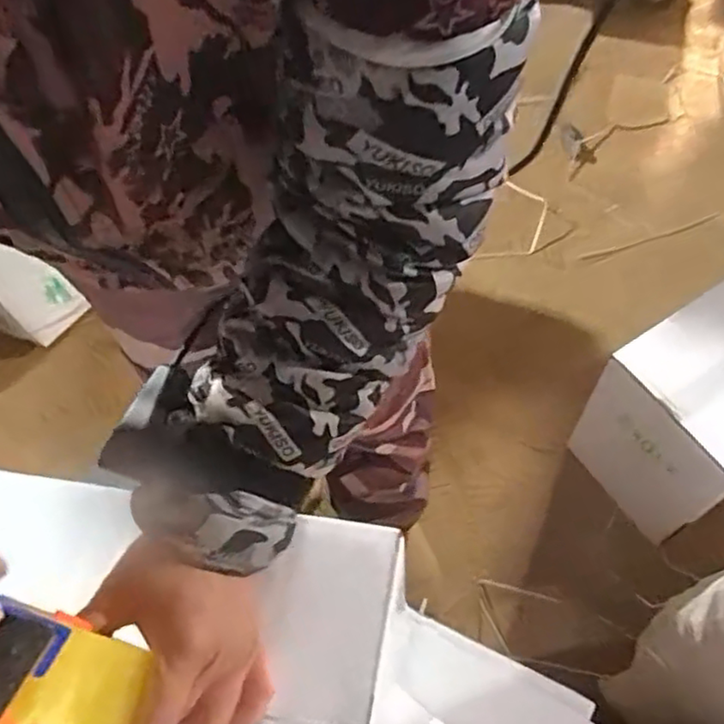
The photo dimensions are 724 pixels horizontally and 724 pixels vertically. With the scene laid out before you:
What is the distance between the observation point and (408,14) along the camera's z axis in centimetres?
24.3

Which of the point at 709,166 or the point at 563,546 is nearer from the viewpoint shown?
the point at 563,546

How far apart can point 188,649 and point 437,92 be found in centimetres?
27.5

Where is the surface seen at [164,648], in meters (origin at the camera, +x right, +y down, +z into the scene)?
(-0.097, 0.141, 0.318)

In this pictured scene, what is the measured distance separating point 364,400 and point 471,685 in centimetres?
41.2

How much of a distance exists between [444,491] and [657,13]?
143.5 centimetres

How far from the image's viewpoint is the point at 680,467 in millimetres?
890

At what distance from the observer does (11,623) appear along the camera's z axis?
0.234m

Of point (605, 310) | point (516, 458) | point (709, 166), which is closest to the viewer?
point (516, 458)

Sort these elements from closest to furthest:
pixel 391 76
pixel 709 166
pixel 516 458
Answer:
pixel 391 76
pixel 516 458
pixel 709 166

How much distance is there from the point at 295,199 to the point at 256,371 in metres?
0.097

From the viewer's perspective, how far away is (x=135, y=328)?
668mm

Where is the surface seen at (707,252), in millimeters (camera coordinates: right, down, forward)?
(661, -205, 1254)

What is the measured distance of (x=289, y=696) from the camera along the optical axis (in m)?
0.370

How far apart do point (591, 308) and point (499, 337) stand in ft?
0.618

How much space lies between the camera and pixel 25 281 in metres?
1.284

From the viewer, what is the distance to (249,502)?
1.159 feet

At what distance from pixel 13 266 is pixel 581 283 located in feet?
3.508

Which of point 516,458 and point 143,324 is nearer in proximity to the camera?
point 143,324

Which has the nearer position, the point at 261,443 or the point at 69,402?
the point at 261,443

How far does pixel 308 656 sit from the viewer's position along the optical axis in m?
0.382

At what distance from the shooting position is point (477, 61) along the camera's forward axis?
274 mm

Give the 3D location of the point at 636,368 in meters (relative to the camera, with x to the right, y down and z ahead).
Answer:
(0.390, 0.011, 0.921)
